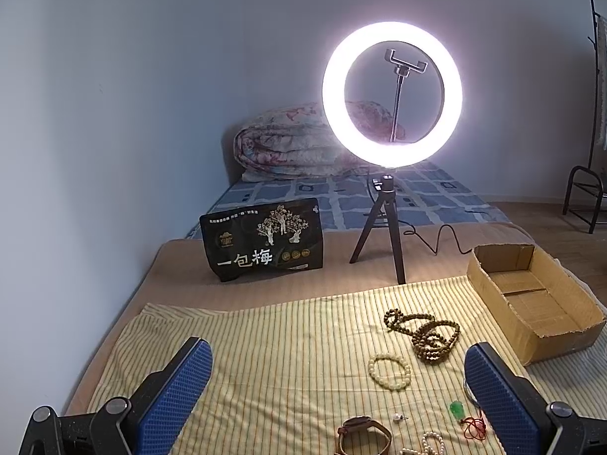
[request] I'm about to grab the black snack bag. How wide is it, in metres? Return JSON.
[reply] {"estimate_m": 0.120}
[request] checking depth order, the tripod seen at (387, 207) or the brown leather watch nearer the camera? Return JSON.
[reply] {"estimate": "brown leather watch"}
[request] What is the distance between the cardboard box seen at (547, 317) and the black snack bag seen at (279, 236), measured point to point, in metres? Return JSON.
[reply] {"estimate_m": 0.522}
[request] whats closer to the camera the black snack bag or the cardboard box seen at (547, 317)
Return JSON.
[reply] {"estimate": "cardboard box"}
